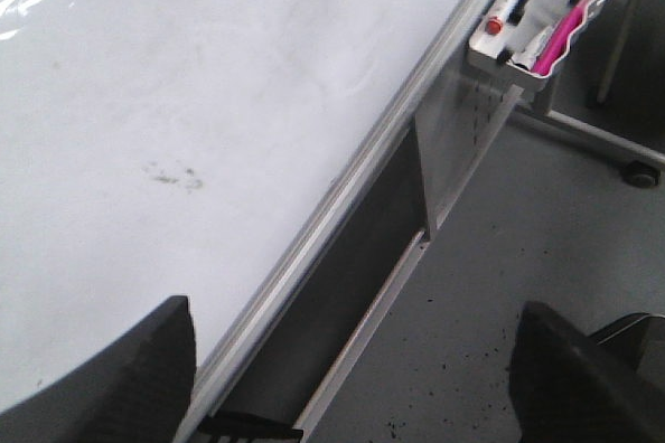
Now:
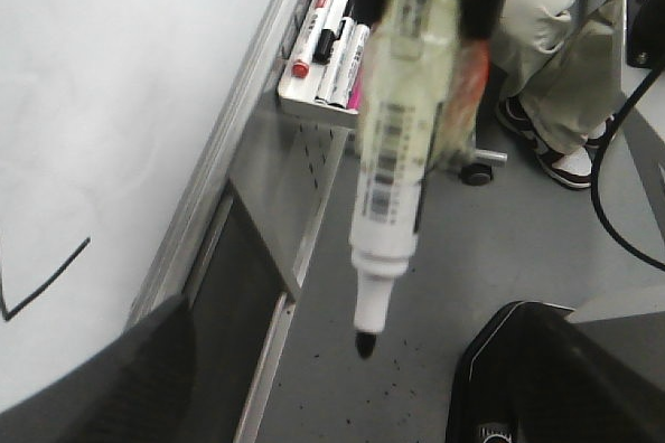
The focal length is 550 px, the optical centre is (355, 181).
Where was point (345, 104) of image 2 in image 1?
[530, 67]
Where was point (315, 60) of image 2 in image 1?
[510, 20]
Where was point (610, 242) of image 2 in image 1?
out of view
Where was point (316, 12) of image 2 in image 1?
out of view
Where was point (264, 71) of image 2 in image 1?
[472, 19]
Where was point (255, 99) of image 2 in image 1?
[458, 43]
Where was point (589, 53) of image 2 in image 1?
out of view
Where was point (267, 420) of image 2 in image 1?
[372, 340]
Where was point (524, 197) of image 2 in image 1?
out of view
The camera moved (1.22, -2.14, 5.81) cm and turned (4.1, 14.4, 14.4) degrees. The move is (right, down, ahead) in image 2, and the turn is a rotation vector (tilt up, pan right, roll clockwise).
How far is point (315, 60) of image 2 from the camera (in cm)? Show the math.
Same point in image 1: (510, 20)
Lens distortion: small
Without the rotation = (510, 20) rotated by (-4.1, -14.4, -14.4) degrees = (330, 51)
Shift in x = 330 - 315 = 15 px
Pixels from centre = 330 - 355 = -25 px
Depth = (focal length · move right - pixels from centre · move ahead) / shift = (550 · 1.22 - (-25) · 5.81) / 15 = (671 - (-145.25)) / 15 = 816.25 / 15 = 54.4 cm
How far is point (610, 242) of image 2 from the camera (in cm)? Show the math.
Same point in image 1: out of view, so can't triangulate
Depth by eye ≈ 117.2 cm
